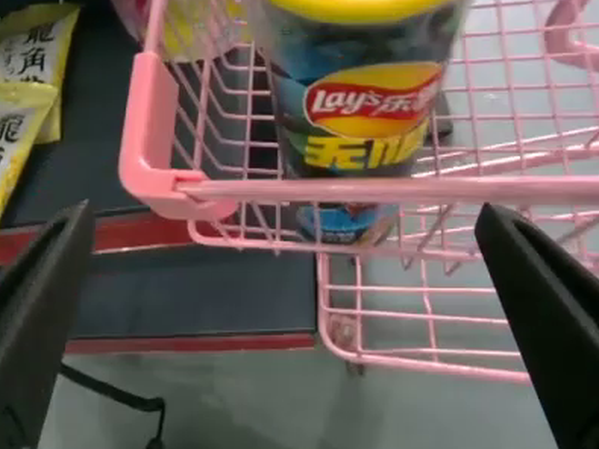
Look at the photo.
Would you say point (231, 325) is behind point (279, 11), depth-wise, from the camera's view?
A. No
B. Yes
B
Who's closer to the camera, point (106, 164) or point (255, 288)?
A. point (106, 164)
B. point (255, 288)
A
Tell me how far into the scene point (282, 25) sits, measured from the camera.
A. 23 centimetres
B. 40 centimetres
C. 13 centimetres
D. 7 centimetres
C
